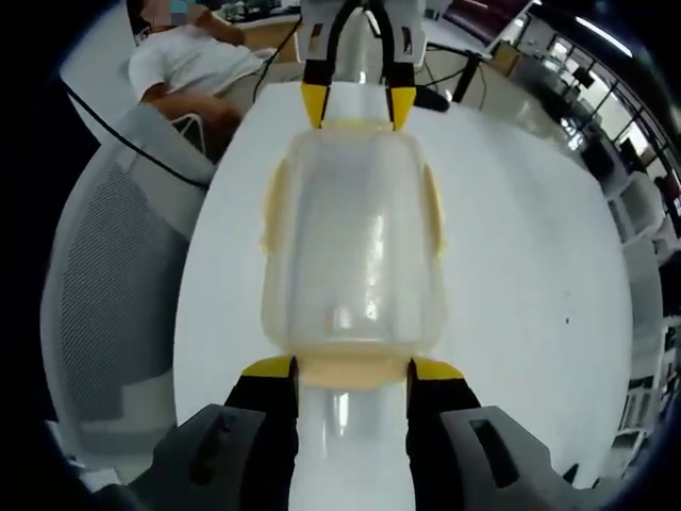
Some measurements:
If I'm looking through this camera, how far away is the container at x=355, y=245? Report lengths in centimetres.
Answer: 18.6 cm
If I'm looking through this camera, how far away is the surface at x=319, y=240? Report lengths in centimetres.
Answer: 18.8 cm
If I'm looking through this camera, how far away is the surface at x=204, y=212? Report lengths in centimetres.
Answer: 25.6 cm
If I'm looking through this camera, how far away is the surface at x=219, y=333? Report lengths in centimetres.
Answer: 20.9 cm
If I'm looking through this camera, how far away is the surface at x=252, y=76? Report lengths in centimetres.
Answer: 53.1 cm
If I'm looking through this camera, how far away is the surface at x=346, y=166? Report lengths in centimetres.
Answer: 20.1 cm
